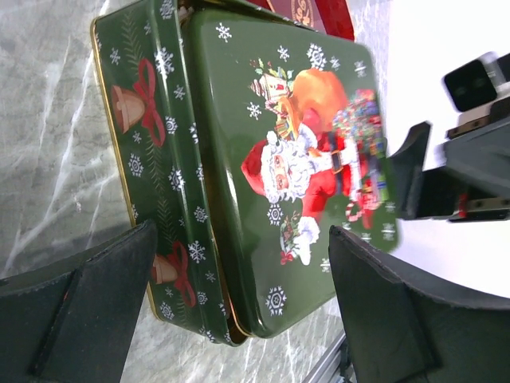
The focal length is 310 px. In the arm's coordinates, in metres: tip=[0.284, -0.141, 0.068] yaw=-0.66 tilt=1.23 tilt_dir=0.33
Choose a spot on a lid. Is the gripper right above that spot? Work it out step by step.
Lid: pixel (285, 104)
Where the gripper would land: (241, 230)
Gap right in the picture ≈ 0.030 m
Gap up in the picture ≈ 0.068 m
Picture right, in the arm's axes = (cos(yaw), sin(yaw)) = (cos(-0.66), sin(-0.66)) = (0.790, -0.613)
Picture up, in the arm's axes = (-sin(yaw), cos(yaw)) = (0.613, 0.790)
Move = gap right × picture right + gap up × picture up = 0.030 × (0.790, -0.613) + 0.068 × (0.613, 0.790) = (0.065, 0.035) m
New position = tip + move = (0.284, -0.141) + (0.065, 0.035) = (0.349, -0.106) m
Length of the move = √(0.065² + 0.035²) = 0.074 m
Lined up (within 0.02 m)? 0.074 ≥ 0.02, so no
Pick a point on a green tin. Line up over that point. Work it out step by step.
Green tin: pixel (249, 136)
Where the gripper would land: (241, 230)
Gap right in the picture ≈ 0.000 m
Gap up in the picture ≈ 0.044 m
Picture right, in the arm's axes = (cos(yaw), sin(yaw)) = (cos(-0.66), sin(-0.66)) = (0.790, -0.613)
Picture up, in the arm's axes = (-sin(yaw), cos(yaw)) = (0.613, 0.790)
Move = gap right × picture right + gap up × picture up = 0.000 × (0.790, -0.613) + 0.044 × (0.613, 0.790) = (0.027, 0.035) m
New position = tip + move = (0.284, -0.141) + (0.027, 0.035) = (0.311, -0.106) m
Length of the move = √(0.027² + 0.035²) = 0.044 m
Lined up before moving (within 0.02 m)? 0.044 ≥ 0.02, so no
